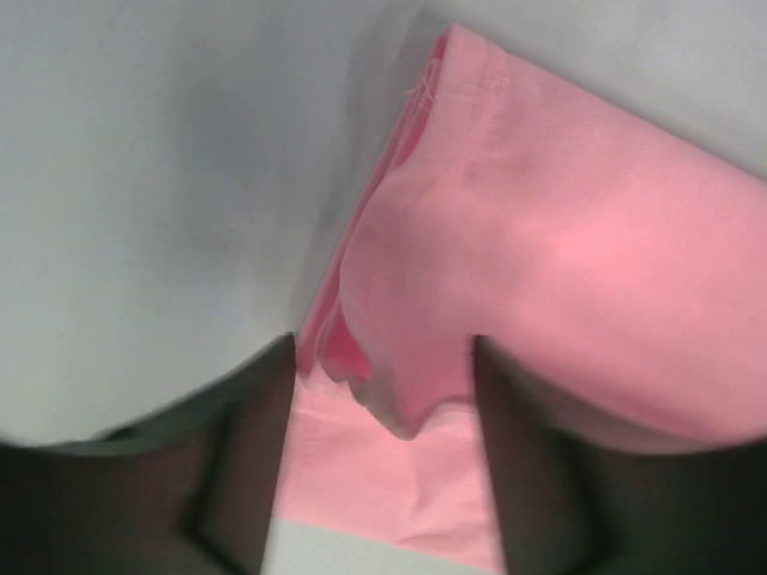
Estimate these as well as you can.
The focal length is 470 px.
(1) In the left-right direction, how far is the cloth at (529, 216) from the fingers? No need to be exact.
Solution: 0.05 m to the right
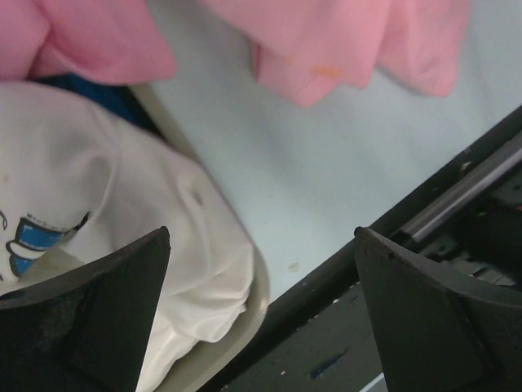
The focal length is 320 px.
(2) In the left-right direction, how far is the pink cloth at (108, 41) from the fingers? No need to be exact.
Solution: 0.07 m to the left
